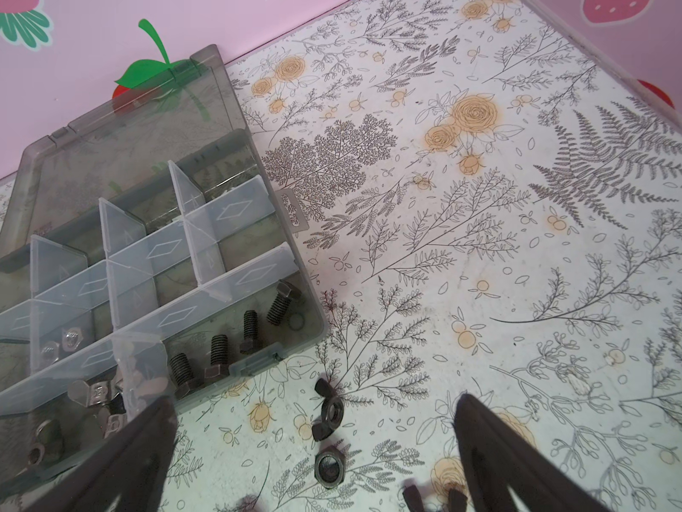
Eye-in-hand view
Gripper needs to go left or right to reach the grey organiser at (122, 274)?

Left.

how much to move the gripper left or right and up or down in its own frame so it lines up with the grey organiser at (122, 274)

Left: 16.5 centimetres, down: 4.4 centimetres.

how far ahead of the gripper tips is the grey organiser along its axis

About 15.5 centimetres.

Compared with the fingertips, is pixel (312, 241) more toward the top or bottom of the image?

Top.

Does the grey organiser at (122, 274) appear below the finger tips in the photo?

No.

